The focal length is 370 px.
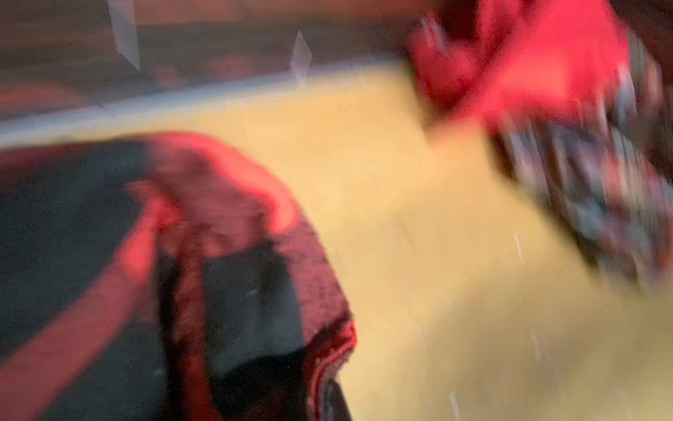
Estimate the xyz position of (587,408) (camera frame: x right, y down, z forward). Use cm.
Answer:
(23.1, 17.1, 37.2)

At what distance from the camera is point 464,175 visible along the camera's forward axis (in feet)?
1.638

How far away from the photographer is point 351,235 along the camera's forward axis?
390mm

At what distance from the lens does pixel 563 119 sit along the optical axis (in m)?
0.494

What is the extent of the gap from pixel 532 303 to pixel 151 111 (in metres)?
0.463

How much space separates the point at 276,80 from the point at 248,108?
70mm

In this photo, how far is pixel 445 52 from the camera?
53.0cm

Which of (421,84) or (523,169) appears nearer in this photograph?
(523,169)

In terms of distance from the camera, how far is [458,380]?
1.124 ft

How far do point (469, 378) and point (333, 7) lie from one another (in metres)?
0.415

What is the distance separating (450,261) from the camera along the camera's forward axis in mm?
414

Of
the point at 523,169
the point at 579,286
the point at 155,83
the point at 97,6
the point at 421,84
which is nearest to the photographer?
the point at 97,6

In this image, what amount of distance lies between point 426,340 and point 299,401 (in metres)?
0.292

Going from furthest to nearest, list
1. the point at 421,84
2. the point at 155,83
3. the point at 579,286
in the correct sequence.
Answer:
the point at 421,84 → the point at 579,286 → the point at 155,83

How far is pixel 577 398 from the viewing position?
0.373m

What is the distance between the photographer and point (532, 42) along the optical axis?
44.7 centimetres

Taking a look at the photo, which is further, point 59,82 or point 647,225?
point 647,225

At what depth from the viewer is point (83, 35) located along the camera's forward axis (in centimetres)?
30.4

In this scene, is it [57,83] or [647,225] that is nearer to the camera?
[57,83]

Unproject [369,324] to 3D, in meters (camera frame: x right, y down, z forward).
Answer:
(0.028, 0.097, 0.343)

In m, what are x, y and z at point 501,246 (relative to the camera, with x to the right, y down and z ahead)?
(0.190, 0.038, 0.450)

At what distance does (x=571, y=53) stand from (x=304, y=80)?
1.090 feet

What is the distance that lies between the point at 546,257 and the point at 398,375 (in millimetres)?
252
